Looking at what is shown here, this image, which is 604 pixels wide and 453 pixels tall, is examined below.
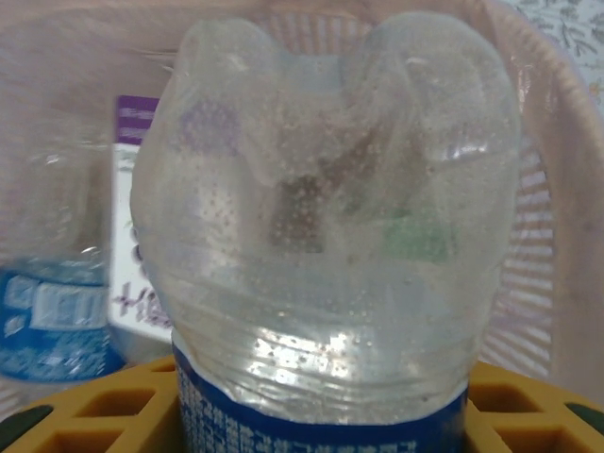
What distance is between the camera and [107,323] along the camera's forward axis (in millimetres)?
162

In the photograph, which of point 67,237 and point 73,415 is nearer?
point 73,415

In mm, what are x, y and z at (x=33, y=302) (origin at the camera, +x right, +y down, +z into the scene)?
(-115, 33, 159)

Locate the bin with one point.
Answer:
[559, 189]

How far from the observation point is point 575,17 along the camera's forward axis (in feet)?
1.25

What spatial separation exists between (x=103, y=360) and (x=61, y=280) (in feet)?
0.13

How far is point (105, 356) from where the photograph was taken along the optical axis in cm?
16.5

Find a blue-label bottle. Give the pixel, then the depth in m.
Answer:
[52,322], 0.161 m

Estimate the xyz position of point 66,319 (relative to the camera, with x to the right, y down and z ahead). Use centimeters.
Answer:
(-10.2, 4.1, 16.2)

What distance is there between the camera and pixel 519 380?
0.229 ft

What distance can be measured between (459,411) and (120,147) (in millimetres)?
153

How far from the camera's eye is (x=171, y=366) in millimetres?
80

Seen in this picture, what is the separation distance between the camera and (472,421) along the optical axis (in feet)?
0.19

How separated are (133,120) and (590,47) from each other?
45.5 cm

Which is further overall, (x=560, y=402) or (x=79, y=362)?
(x=79, y=362)

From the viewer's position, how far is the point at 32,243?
15.9 cm

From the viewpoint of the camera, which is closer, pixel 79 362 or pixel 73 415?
pixel 73 415

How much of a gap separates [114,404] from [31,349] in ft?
0.40

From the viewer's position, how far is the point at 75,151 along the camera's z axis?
6.36 inches
